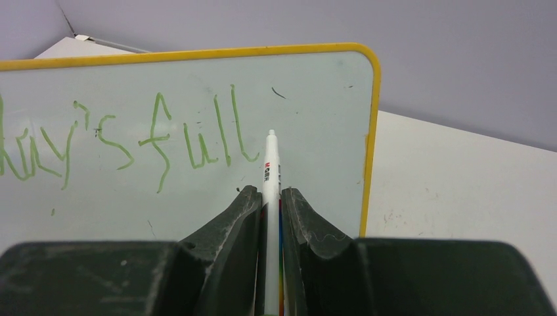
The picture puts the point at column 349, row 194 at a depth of 25 centimeters.
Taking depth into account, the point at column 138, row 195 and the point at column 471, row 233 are 45 centimeters apart.
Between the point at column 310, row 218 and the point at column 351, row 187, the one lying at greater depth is the point at column 351, row 187.
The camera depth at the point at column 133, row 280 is 3 centimeters.
